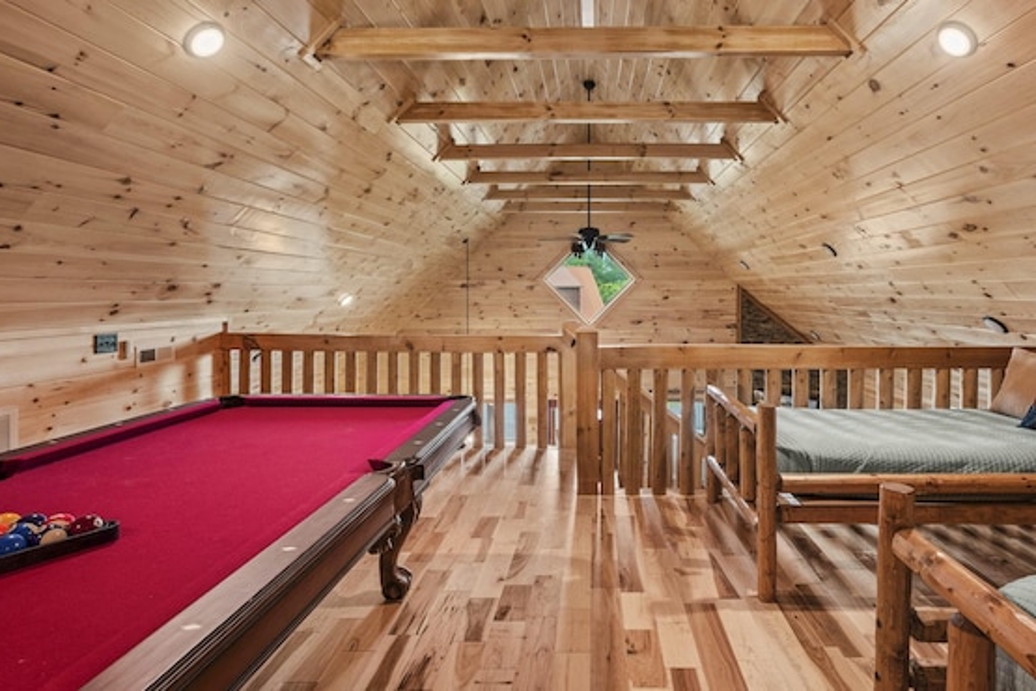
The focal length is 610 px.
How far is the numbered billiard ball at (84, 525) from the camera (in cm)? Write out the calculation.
Endpoints: (67, 530), (104, 518)
True size ≈ 7.4 cm
Size in pixels = √((104 - 67)² + (530 - 518)²) = 39 px
Depth = focal length · true size / size in pixels = 610 · 7.4 / 39 = 115.7 cm
